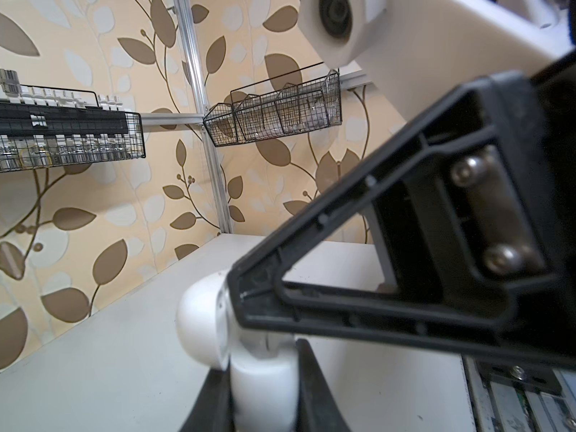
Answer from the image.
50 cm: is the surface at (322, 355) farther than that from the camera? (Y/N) N.
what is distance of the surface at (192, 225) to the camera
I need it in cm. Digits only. 82.2
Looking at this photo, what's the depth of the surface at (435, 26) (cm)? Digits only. 9.5
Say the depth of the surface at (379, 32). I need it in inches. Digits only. 4.3
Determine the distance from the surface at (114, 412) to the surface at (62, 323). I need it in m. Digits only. 0.321
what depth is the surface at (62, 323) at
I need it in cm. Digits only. 49.2
